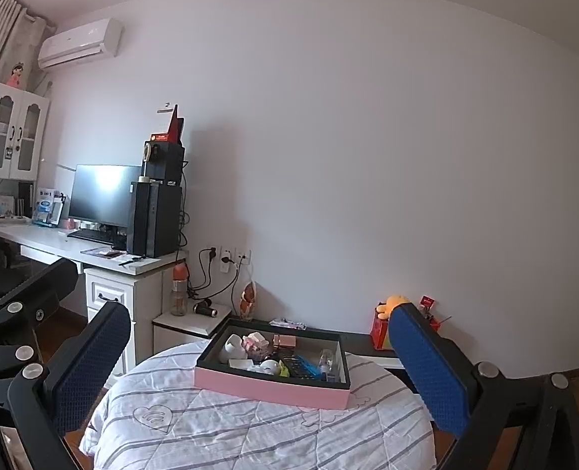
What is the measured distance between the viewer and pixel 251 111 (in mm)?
1626

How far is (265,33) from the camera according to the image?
62.73 inches

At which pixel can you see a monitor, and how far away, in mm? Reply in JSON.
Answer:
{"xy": [102, 195], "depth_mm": 1566}

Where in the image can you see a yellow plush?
(395, 302)

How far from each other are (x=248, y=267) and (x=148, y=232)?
56.6cm

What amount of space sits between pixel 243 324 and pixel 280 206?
3.232ft

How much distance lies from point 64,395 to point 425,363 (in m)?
0.113

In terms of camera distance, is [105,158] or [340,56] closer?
[340,56]

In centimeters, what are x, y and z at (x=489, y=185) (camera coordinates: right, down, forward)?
(118.3, -26.9, 152.7)

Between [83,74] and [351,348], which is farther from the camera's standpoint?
[83,74]

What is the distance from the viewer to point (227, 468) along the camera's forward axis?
0.314 metres

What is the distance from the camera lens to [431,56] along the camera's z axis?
1.512 metres

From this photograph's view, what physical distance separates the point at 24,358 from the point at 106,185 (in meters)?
1.819

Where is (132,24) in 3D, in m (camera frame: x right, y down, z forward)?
(-1.119, -1.551, 1.671)

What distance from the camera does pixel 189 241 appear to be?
1.690 meters

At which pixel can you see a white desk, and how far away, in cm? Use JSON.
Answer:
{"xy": [87, 253], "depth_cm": 124.1}

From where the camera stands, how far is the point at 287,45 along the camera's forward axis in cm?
158.8

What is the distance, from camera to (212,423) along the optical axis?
405 mm

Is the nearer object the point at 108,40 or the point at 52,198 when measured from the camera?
the point at 108,40

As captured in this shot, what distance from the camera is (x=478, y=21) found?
1.443 m
